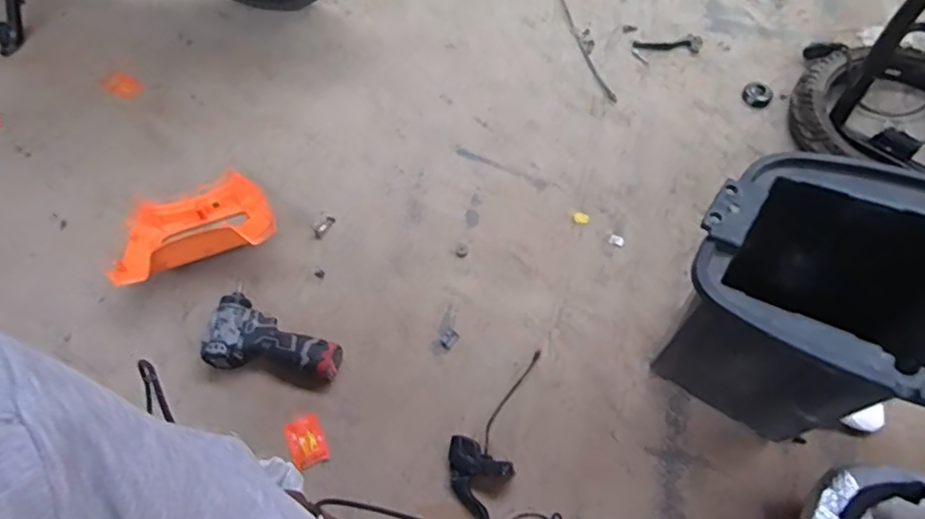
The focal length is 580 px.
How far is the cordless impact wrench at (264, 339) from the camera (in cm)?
84.2
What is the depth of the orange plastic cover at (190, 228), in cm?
92.8
